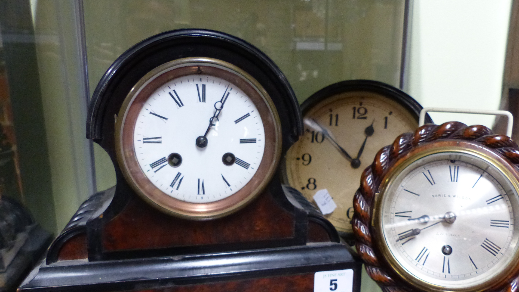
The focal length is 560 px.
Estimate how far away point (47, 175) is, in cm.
56.7
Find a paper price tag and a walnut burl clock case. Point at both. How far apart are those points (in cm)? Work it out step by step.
Paper price tag: pixel (333, 284), depth ≈ 48.0 cm
Walnut burl clock case: pixel (187, 197), depth ≈ 45.0 cm
Offset in the image plane ≈ 14.2 cm
Depth offset = 48.0 − 45.0 = 3.0 cm
Distance = √(offset in the image plane² + depth offset²) = √(14.2² + 3.0²) = 14.5 cm
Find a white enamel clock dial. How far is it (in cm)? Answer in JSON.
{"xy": [198, 138], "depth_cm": 44.1}
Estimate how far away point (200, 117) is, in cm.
44.1
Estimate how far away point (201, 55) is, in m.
0.436
